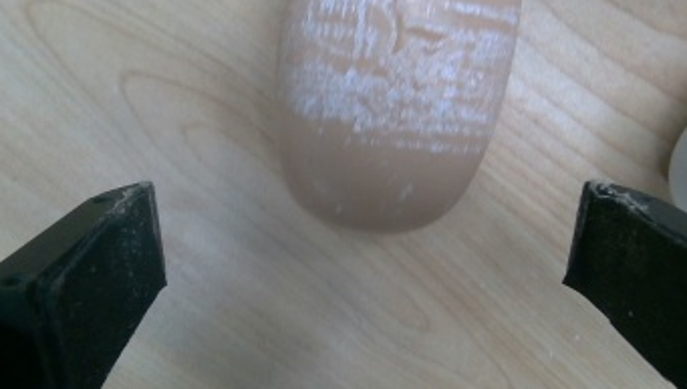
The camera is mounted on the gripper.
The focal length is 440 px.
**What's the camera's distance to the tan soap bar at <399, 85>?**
100 mm.

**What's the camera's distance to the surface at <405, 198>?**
110 mm.

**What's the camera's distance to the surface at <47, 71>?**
122 mm.

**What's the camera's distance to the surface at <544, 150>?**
135 mm.

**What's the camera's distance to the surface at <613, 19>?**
123 mm.

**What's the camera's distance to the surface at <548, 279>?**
149 mm.

